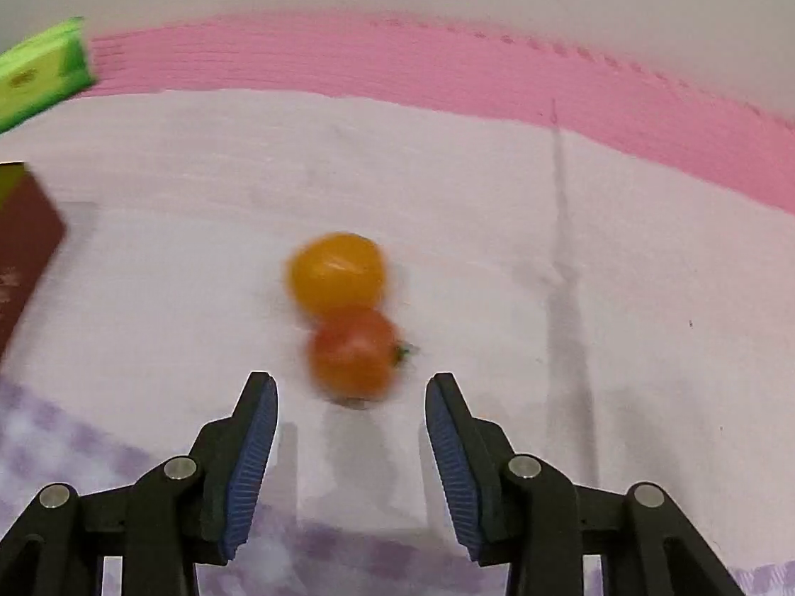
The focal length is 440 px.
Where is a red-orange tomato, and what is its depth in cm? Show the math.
Position in the image: (354, 348)
Edge pixels: (334, 395), (376, 311)
Apparent size = sqrt((376 - 334)**2 + (395 - 311)**2) = 94 px
Physical size ~ 3.2 cm
Depth = focal length * physical size / apparent size = 440 * 3.2 / 94 = 15.0 cm
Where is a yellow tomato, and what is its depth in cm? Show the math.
Position in the image: (339, 271)
Edge pixels: (287, 283), (384, 264)
Apparent size = sqrt((384 - 287)**2 + (283 - 264)**2) = 99 px
Physical size ~ 3.7 cm
Depth = focal length * physical size / apparent size = 440 * 3.7 / 99 = 16.4 cm
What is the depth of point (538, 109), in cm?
26.3
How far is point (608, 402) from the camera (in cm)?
14.4
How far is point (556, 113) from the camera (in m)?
0.261
